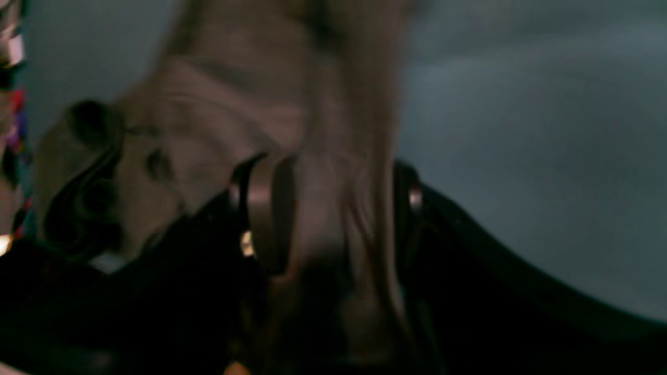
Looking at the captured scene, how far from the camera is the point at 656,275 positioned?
73mm
